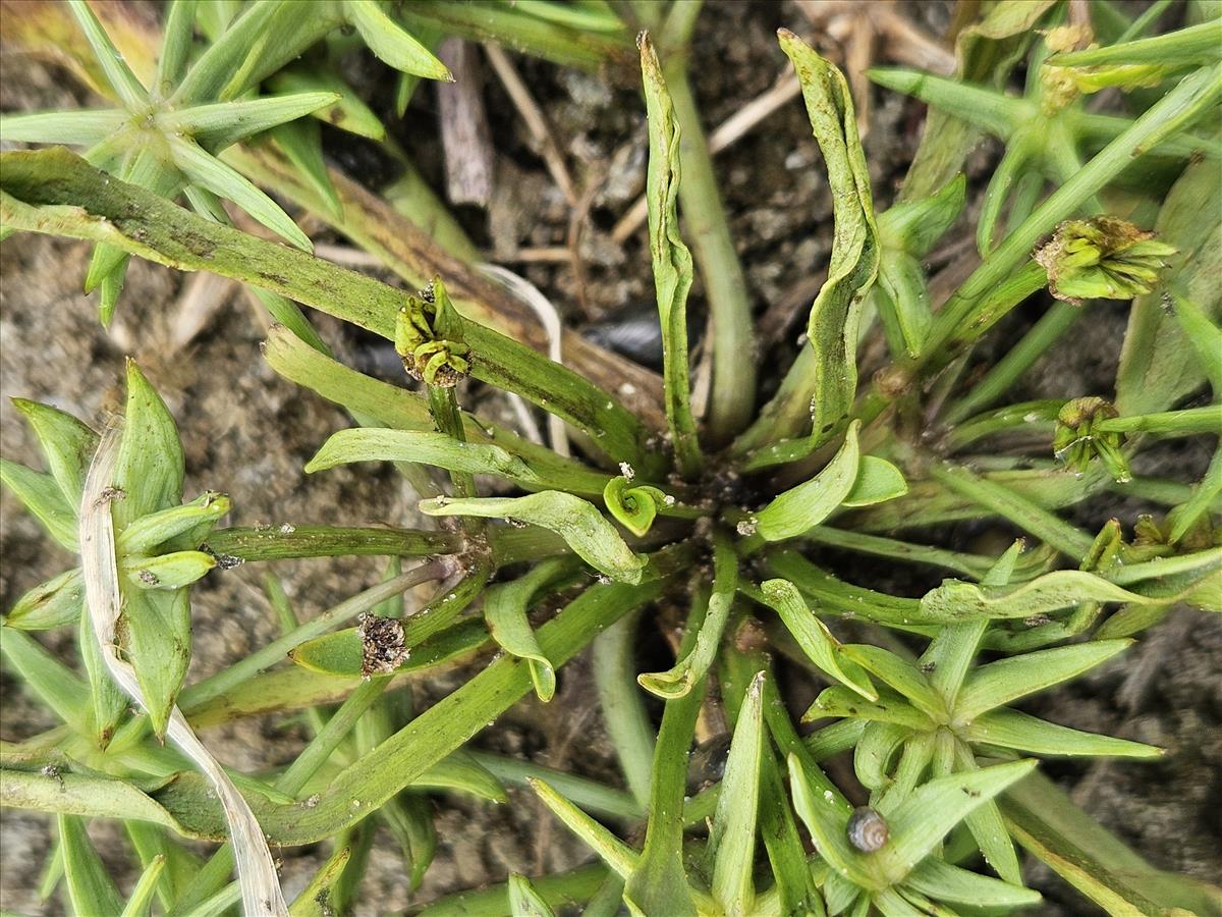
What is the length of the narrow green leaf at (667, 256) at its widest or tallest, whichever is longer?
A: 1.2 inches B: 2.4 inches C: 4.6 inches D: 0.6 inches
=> A
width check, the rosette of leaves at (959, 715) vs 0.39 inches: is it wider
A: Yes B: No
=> A
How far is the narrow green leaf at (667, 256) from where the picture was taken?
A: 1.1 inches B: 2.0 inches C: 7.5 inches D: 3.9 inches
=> D
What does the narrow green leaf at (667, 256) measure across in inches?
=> 0.1 inches.
